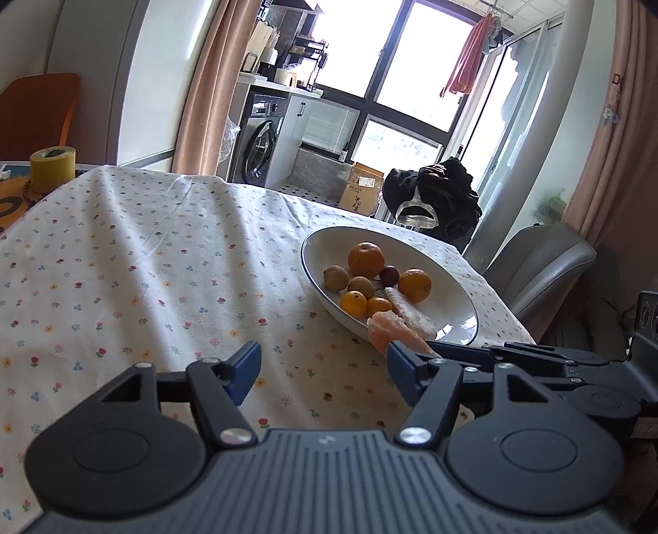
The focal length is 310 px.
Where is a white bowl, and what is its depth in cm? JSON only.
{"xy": [448, 307], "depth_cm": 34.0}
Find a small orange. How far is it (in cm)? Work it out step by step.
Position in the image: (414, 284)
Edge pixels: (402, 272), (428, 296)
Size in pixels = √((428 - 402)² + (296 - 272)²) = 35 px
True size ≈ 4.0 cm
Depth = focal length × true size / size in pixels = 310 × 4.0 / 35 = 35.4 cm
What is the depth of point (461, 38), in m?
1.89
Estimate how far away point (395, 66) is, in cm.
221.0
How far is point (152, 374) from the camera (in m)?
0.08
